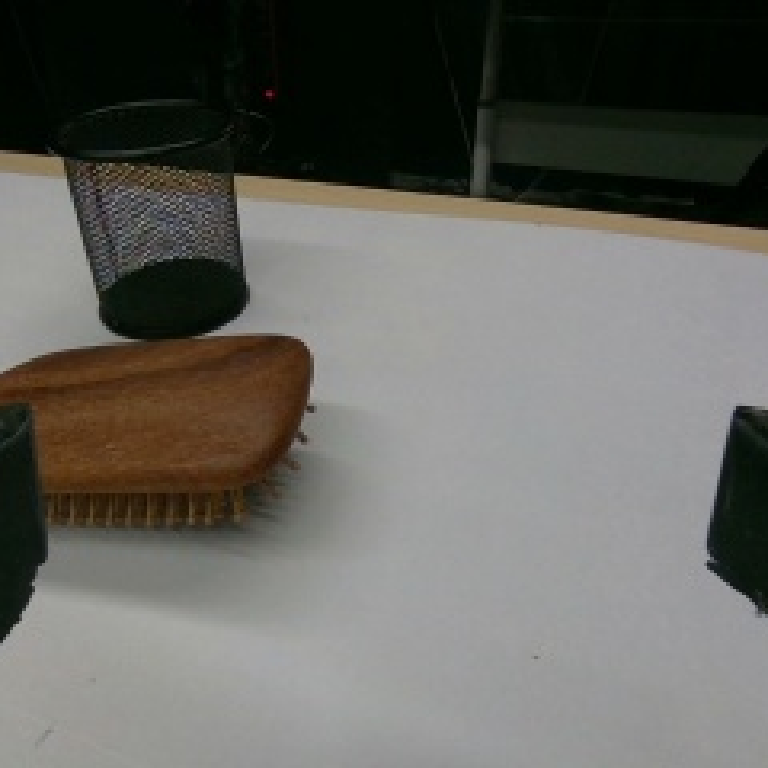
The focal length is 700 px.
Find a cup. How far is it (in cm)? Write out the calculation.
Position in the image: (132, 180)
Endpoints: (83, 227), (236, 212)
Apparent span = sqrt((236 - 83)^2 + (227 - 212)^2) = 154 px
True span ≈ 7.4 cm
Distance = focal length * true span / apparent span = 700 * 7.4 / 154 = 33.6 cm
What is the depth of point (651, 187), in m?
1.914
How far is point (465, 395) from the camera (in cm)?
30.8
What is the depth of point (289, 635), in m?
0.214
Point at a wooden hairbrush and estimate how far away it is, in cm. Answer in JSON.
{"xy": [171, 417], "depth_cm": 22.5}
